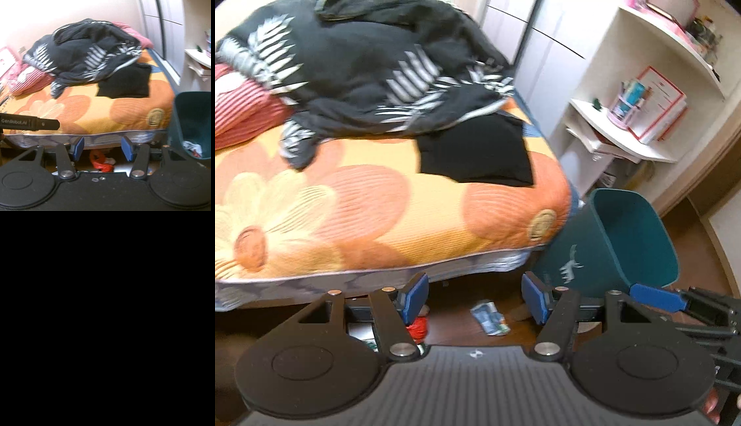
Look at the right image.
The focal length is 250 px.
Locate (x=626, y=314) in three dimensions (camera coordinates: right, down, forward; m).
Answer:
(0.058, 0.037, 0.077)

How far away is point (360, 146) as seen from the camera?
1.414 feet

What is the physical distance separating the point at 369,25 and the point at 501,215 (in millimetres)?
482

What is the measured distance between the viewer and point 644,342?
0.052 meters

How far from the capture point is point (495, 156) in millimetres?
448

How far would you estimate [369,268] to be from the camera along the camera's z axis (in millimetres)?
360

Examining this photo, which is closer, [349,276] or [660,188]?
[349,276]

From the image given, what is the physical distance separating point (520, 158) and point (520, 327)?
0.527m

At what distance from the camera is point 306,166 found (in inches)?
14.75

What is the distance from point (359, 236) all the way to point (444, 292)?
0.441 metres

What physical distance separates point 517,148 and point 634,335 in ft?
1.511

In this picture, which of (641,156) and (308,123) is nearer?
(308,123)

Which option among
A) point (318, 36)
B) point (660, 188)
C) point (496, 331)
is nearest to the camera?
point (318, 36)

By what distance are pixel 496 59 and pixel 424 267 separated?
0.491m

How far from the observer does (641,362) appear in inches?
1.78

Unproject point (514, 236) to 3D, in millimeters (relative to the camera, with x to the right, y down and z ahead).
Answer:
(72, 36, 463)

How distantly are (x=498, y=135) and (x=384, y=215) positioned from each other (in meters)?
0.265

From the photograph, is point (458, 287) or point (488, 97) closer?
point (488, 97)

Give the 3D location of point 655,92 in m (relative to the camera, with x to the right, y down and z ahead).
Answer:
(0.683, -0.477, 0.659)

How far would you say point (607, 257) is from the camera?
365 mm

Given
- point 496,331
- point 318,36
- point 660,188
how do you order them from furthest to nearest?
point 660,188
point 496,331
point 318,36

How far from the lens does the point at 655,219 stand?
18.26 inches

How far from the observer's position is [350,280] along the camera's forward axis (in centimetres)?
37.8
